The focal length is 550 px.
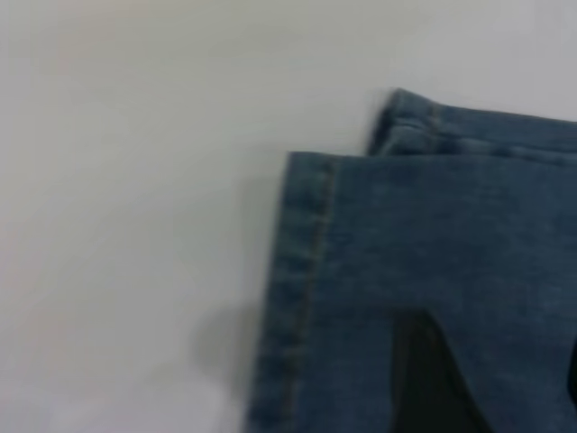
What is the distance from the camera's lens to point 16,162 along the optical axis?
199mm

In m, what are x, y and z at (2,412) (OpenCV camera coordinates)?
(-0.088, 0.058, 0.168)

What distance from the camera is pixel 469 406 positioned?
0.286 ft

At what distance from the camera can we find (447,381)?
9.4 centimetres

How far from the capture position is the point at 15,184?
196 mm

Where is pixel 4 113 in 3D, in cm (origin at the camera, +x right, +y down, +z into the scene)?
(-10.7, -4.0, 20.6)

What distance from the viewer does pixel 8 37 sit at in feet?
0.713

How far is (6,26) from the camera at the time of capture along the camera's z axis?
0.219 metres

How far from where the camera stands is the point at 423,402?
0.087 meters

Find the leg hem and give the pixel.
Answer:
[297, 289]

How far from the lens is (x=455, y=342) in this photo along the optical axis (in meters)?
0.178
